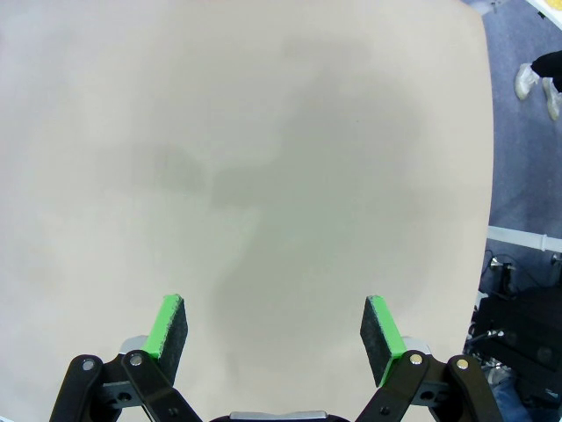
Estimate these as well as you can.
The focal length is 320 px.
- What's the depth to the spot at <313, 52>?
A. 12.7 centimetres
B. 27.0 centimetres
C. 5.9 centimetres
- B.
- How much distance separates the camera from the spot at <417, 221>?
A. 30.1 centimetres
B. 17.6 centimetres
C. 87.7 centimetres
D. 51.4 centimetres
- A.
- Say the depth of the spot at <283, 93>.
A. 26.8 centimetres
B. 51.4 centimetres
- A.
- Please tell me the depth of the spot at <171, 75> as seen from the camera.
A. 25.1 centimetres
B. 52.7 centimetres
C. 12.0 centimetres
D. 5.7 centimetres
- A.
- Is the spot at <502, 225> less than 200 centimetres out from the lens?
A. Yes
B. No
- A.
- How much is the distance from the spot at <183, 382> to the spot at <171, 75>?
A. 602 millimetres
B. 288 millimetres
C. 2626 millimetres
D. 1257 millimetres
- B.
